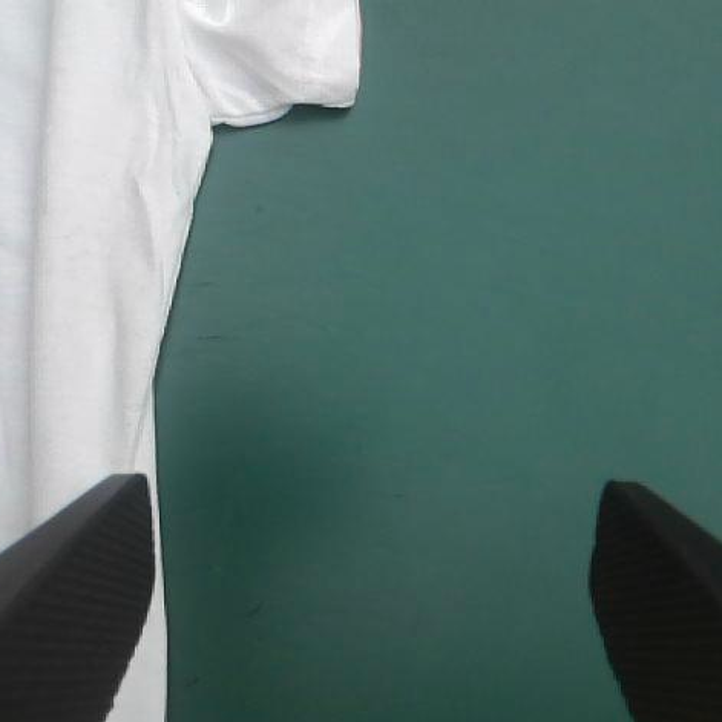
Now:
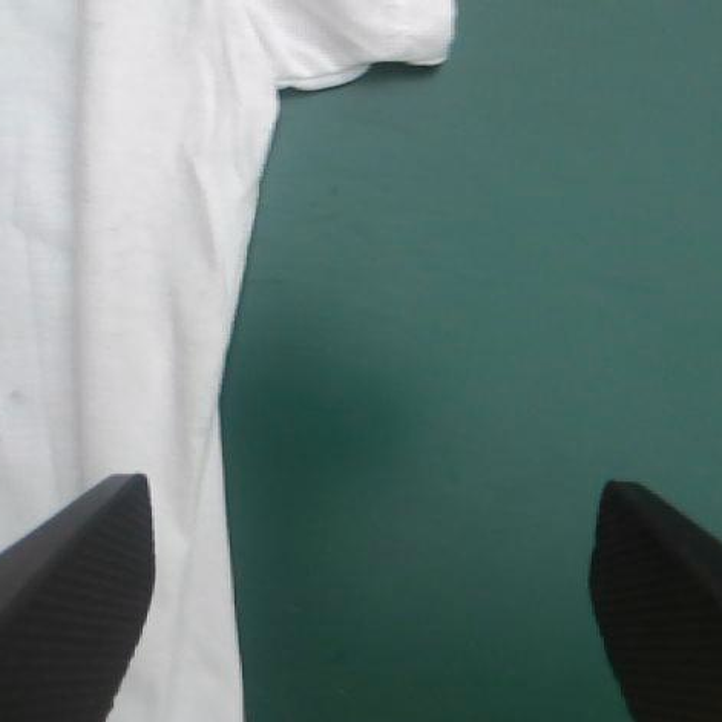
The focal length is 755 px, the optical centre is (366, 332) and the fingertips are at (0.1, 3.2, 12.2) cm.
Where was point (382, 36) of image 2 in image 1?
[300, 82]
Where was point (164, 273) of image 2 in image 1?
[110, 273]
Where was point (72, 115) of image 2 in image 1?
[36, 146]
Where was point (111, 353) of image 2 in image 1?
[60, 341]
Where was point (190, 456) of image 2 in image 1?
[126, 428]
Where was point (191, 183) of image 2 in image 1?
[135, 199]
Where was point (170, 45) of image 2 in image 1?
[121, 86]
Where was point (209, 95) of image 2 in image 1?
[153, 128]
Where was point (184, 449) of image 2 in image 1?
[121, 423]
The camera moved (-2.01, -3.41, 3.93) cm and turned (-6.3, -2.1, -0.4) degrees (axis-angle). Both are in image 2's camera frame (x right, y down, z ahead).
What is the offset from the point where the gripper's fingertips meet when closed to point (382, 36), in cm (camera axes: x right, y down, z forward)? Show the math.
In image 1: (300, 82)
Lens distortion: small
With the camera's turn undone = (300, 82) rotated by (6.3, 2.1, 0.4) degrees = (328, -14)
Disparity in x = 328 − 382 = -54 px
Pixels from centre = 328 − 366 = -38 px
Depth = (focal length × move right − pixels from centre × move ahead) / disparity = (755 × (-2.01) − (-38) × 3.93) / (-54) = (-1517.55 − (-149.34)) / (-54) = -1368.21 / (-54) = 25.3 cm
Right of the camera = (x − centre x) × depth / focal length = (382 − 366) × 25.3 / 755 = 0.5 cm
Down from the camera = (y − centre y) × depth / focal length = (36 − 332) × 25.3 / 755 = -9.9 cm
Offset = (right, down, depth) − fingertips = (0.5, -9.9, 25.3) − (0.1, 3.2, 12.2) = (0.4, -13.1, 13.1) cm
Would the fingertips close on that exact spot? no
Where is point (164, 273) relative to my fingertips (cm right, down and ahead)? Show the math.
In image 1: (110, 273)
Lens distortion: small
With the camera's turn undone = (110, 273) rotated by (6.3, 2.1, 0.4) degrees = (138, 188)
Disparity in y = 188 − 273 = -85 px
Pixels from centre = 188 − 332 = -144 px
Depth = (focal length × move down − pixels from centre × move ahead) / disparity = (755 × (-3.41) − (-144) × 3.93) / (-85) = (-2574.55 − (-565.92)) / (-85) = -2008.63 / (-85) = 23.6 cm
Right of the camera = (x − centre x) × depth / focal length = (164 − 366) × 23.6 / 755 = -6.3 cm
Down from the camera = (y − centre y) × depth / focal length = (273 − 332) × 23.6 / 755 = -1.8 cm
Offset = (right, down, depth) − fingertips = (-6.3, -1.8, 23.6) − (0.1, 3.2, 12.2) = (-6.4, -5.0, 11.4) cm
Would the fingertips close on that exact spot? no
